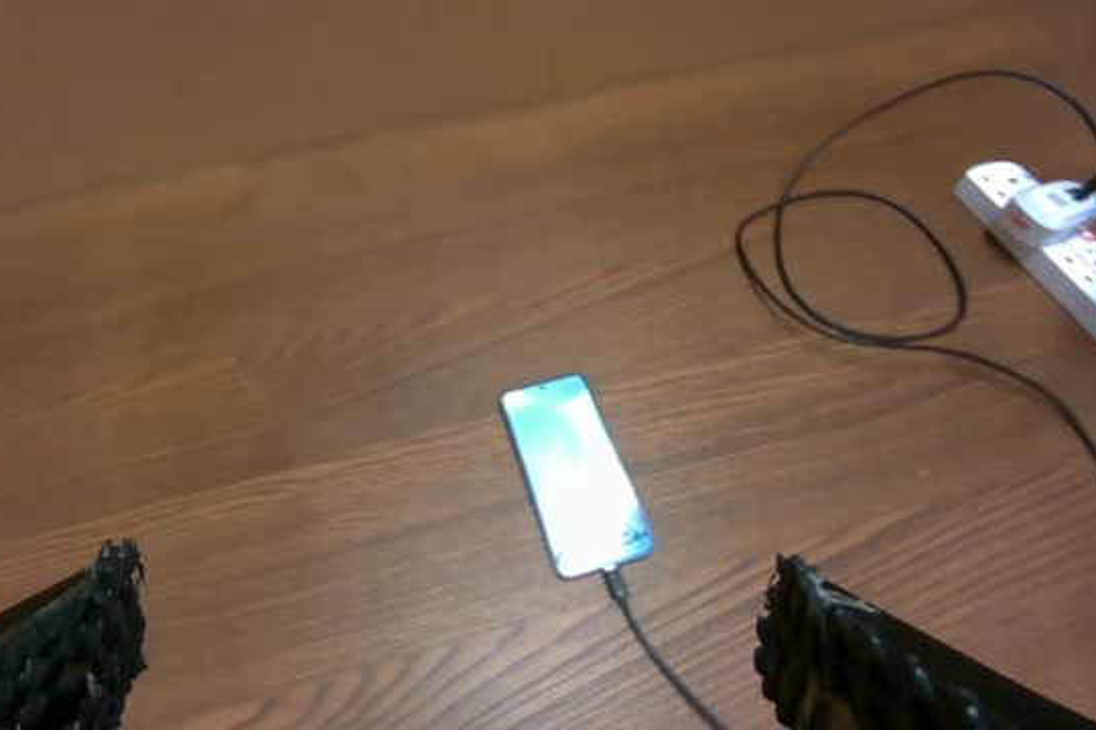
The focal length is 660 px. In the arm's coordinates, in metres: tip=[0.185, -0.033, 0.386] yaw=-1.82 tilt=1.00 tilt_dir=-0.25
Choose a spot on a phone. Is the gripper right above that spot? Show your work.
Phone: at (577, 483)
Spot straight below the gripper: (460, 724)
Error right in the picture ≈ 0.091 m
Error up in the picture ≈ 0.168 m
Picture right, in the arm's axes = (cos(yaw), sin(yaw)) = (cos(-1.82), sin(-1.82)) = (-0.247, -0.969)
Picture up, in the arm's axes = (-sin(yaw), cos(yaw)) = (0.969, -0.247)
Move = error right · picture right + error up · picture up = 0.091 · (-0.247, -0.969) + 0.168 · (0.969, -0.247) = (0.140, -0.130) m
New position = tip + move = (0.185, -0.033) + (0.140, -0.130) = (0.325, -0.163) m
Distance to move = √(0.140² + (-0.130)²) = 0.191 m
Lined up (within 0.02 m)? 0.191 ≥ 0.02, so no
